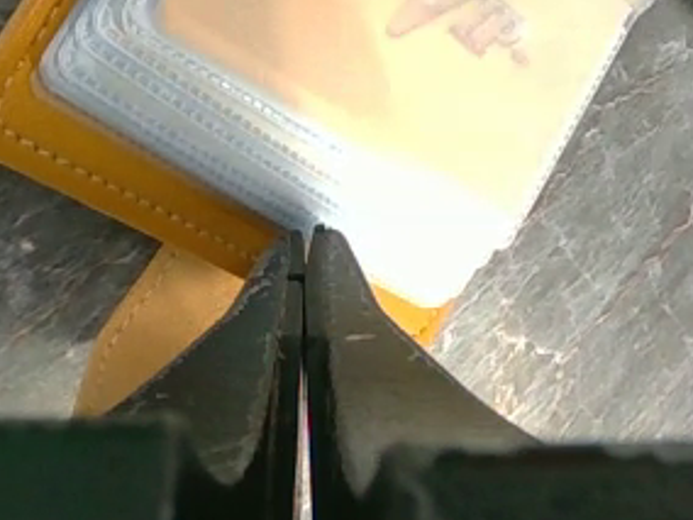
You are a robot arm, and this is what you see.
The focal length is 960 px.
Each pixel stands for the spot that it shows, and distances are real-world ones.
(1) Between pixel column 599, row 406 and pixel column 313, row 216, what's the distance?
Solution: 12.6 cm
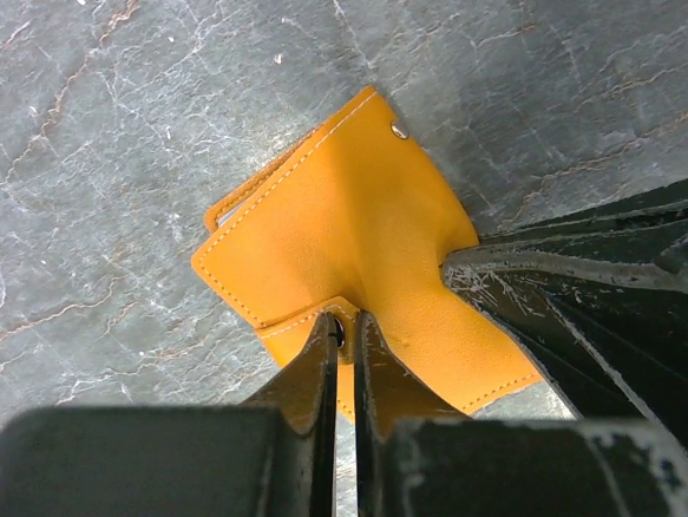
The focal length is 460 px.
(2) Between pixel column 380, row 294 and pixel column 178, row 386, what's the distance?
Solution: 9.7 cm
